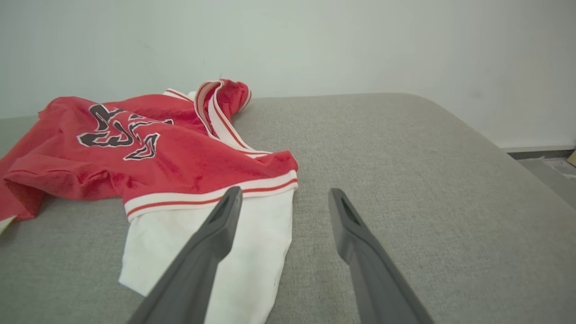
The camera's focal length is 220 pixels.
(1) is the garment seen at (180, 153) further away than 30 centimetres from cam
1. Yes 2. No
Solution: 2. No
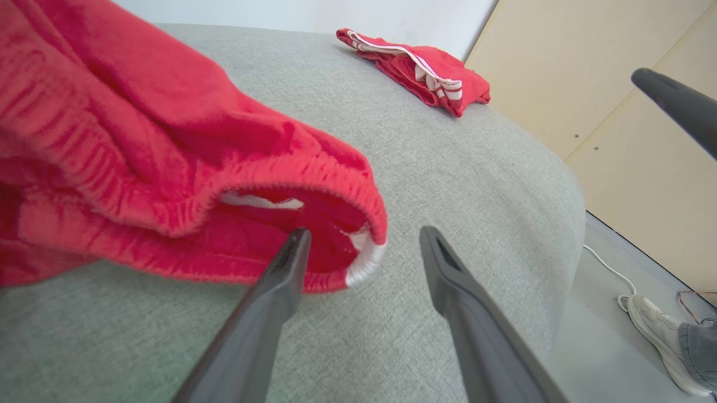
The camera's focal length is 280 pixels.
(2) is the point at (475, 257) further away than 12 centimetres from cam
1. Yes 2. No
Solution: 1. Yes
